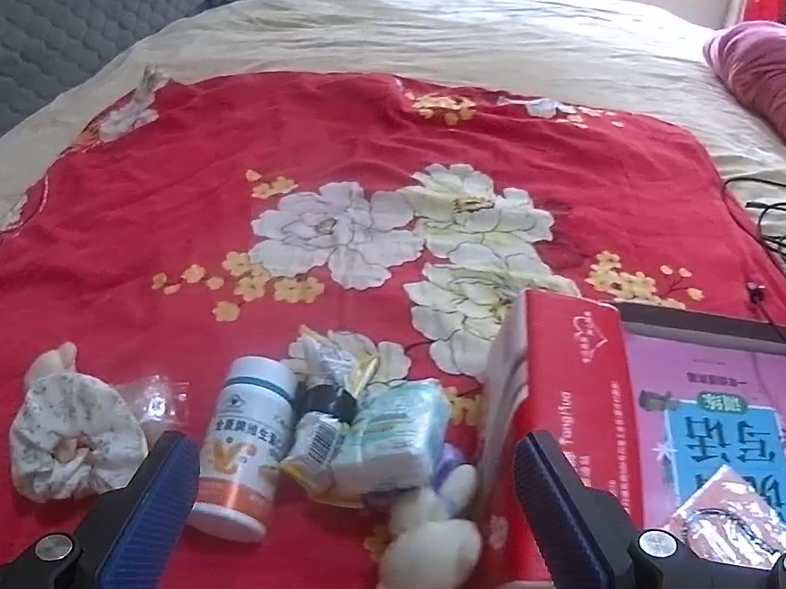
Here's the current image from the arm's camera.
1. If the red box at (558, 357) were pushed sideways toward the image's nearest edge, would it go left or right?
Right.
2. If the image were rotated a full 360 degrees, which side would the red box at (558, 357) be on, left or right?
Right.
